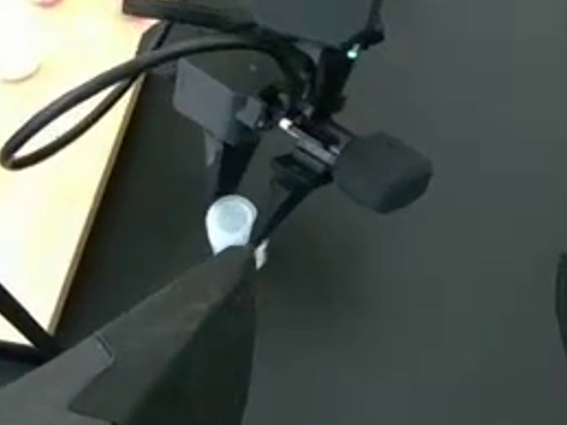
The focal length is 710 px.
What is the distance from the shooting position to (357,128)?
1.758 ft

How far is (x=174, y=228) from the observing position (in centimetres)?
49.4

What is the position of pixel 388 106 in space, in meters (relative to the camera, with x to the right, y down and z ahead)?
(0.082, -0.083, 0.544)

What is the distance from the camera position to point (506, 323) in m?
0.468

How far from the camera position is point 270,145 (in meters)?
0.515

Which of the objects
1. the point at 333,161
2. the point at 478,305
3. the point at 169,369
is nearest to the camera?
the point at 169,369

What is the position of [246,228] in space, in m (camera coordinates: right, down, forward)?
(-0.021, 0.009, 0.435)

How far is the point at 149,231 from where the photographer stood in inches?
19.39

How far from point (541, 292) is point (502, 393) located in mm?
77

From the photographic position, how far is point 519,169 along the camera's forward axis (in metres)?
0.521

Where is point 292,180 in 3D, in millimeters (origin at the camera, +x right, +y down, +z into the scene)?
(6, -18, 399)

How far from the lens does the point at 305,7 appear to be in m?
0.290

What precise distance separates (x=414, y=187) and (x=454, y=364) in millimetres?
147

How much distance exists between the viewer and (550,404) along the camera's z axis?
0.445m

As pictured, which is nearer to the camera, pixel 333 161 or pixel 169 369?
pixel 169 369

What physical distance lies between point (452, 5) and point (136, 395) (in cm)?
58.5

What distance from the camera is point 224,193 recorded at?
0.447m

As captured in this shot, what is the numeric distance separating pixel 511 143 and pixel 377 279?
15.7 cm

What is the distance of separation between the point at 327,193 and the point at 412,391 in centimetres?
14.7

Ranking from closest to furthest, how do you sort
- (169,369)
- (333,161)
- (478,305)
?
(169,369) < (333,161) < (478,305)

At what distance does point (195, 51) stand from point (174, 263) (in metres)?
0.189

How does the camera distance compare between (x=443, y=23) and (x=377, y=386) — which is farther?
(x=443, y=23)

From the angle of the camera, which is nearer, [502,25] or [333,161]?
[333,161]
